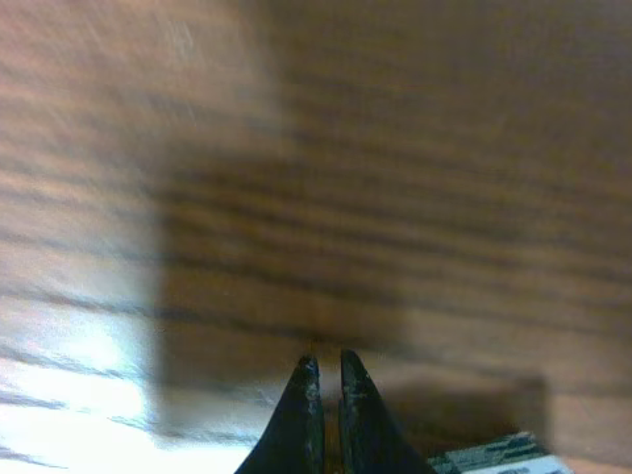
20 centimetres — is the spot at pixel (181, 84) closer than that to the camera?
yes

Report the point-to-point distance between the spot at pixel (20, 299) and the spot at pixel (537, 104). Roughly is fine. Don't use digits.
thirteen centimetres

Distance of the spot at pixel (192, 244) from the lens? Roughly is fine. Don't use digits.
ten centimetres

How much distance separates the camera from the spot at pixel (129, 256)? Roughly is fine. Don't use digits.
nine centimetres

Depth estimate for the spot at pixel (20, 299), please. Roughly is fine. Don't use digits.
nine centimetres

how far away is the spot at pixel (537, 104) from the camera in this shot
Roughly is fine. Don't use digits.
eleven centimetres

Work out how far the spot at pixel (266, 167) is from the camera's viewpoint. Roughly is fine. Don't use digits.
ten centimetres

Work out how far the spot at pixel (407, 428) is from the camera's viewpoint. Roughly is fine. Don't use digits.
eleven centimetres

